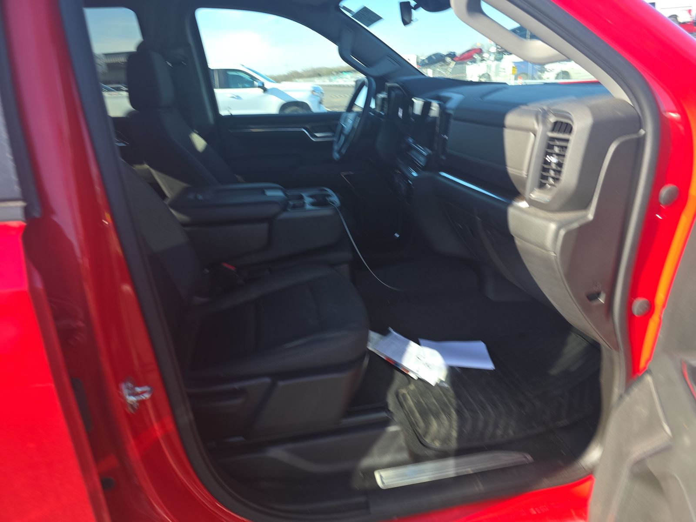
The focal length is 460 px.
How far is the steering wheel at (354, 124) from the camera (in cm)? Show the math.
Opposite edges: (374, 80), (333, 158)
True size: about 40.3 cm
Apparent size = sqrt((374 - 333)^2 + (158 - 80)^2) = 88 px
Depth = focal length * true size / apparent size = 460 * 40.3 / 88 = 210.7 cm
